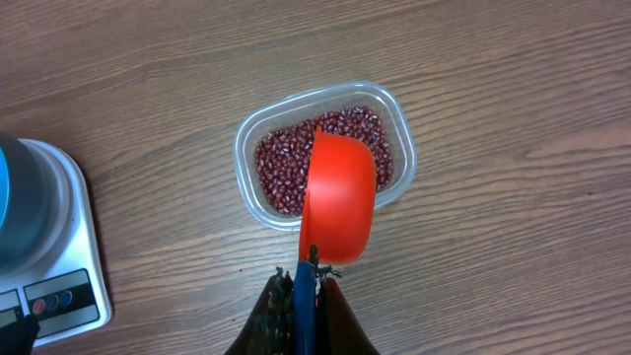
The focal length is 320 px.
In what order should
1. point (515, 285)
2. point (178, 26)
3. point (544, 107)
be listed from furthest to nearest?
1. point (178, 26)
2. point (544, 107)
3. point (515, 285)

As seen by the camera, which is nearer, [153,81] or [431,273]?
[431,273]

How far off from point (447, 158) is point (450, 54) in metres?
0.125

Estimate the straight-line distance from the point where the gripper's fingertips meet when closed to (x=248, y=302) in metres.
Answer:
0.270

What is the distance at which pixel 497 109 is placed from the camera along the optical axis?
360 mm

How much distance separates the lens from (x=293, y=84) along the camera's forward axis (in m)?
0.374

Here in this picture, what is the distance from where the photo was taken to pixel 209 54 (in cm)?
38.5

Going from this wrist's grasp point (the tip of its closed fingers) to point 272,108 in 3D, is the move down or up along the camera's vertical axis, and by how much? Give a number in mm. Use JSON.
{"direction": "up", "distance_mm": 96}

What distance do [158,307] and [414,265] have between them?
0.904ft

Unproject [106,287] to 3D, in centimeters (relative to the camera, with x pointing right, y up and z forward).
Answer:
(-22.3, -12.1, 34.5)

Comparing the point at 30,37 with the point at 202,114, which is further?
the point at 30,37

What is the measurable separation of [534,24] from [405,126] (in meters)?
0.243

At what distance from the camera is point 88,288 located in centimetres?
32.6

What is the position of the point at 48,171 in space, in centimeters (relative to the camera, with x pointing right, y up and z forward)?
(-26.6, 0.5, 32.0)

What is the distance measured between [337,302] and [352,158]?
7.0cm

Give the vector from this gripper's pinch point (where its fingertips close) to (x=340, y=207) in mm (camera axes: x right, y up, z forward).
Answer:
(11, 23, 30)

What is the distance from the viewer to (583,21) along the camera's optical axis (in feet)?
1.225

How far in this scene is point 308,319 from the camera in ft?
0.230

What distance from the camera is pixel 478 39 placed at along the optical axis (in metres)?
0.375

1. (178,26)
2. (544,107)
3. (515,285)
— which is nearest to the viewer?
(515,285)

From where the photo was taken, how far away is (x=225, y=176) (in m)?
0.360

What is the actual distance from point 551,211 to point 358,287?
22.2cm

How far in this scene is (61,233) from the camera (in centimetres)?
32.9

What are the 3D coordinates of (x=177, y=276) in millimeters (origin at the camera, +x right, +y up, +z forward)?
(-145, -109, 344)

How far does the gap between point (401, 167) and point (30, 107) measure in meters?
0.437

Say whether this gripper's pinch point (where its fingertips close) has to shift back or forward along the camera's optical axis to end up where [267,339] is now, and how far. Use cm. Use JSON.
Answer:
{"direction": "back", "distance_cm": 3.6}
